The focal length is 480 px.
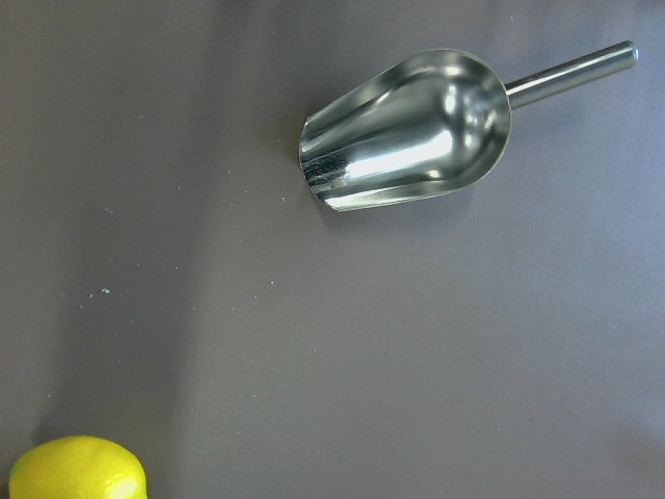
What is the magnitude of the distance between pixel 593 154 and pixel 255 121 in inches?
10.58

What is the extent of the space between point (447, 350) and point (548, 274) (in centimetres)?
10.2

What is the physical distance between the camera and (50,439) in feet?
1.140

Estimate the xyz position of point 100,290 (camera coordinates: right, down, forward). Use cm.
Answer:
(-16.8, 3.1, 34.6)

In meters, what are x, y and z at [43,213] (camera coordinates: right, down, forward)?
(-0.205, -0.024, 0.338)

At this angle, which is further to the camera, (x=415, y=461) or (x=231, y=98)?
(x=415, y=461)

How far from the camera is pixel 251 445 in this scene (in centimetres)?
36.6

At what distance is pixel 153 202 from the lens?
347mm

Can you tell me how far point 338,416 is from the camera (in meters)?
0.372

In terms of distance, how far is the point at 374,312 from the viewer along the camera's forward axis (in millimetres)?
371

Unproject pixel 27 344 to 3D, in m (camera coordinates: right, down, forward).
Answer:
(-0.219, 0.069, 0.342)

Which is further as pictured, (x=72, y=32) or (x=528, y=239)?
(x=528, y=239)

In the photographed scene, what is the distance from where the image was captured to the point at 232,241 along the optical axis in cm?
35.5

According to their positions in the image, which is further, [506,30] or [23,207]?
[506,30]

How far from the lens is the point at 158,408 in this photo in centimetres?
35.6

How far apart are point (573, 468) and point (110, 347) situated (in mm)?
381

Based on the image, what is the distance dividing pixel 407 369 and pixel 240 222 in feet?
0.564

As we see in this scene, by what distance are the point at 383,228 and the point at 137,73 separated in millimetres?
210

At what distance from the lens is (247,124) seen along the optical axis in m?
0.352

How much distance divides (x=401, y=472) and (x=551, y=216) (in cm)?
23.6

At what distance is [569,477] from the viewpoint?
1.310 ft
